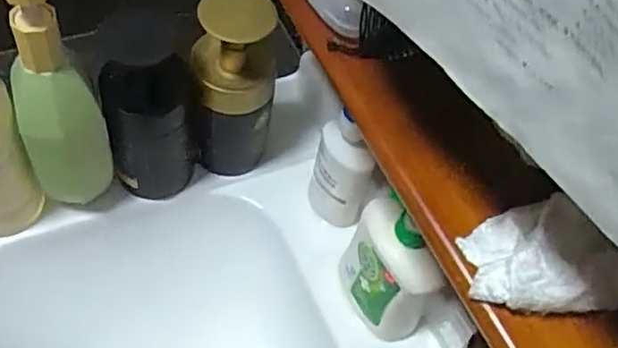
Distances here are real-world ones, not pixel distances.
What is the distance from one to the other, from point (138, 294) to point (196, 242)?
0.308ft

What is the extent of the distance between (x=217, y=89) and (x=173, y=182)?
0.420 ft

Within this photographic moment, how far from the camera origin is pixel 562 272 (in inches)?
12.46

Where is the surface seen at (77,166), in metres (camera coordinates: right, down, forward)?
(-0.211, -0.006, 0.548)

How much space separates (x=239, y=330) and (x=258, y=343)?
2.8 cm

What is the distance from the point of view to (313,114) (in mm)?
737

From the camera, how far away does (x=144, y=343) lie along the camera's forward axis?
2.365ft

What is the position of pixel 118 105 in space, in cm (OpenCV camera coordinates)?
(-17.1, -6.2, 54.3)

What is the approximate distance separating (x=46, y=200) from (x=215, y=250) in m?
0.20

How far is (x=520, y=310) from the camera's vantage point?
12.82 inches

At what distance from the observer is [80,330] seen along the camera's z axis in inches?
27.43

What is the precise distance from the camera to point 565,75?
0.21m

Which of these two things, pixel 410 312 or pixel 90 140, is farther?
pixel 410 312

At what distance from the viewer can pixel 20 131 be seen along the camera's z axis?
498 mm

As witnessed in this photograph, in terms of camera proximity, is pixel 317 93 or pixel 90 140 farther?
pixel 317 93

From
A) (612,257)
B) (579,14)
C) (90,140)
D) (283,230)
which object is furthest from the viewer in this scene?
(283,230)

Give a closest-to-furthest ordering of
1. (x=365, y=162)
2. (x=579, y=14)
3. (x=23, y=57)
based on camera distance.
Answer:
(x=579, y=14), (x=23, y=57), (x=365, y=162)

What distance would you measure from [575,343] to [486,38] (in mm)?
183

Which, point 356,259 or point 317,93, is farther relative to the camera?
point 317,93

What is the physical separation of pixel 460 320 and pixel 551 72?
0.41 metres

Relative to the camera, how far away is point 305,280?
723 millimetres

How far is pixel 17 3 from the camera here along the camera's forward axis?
1.363 ft

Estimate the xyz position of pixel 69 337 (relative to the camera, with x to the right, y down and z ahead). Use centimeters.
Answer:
(-27.5, 18.8, 69.4)
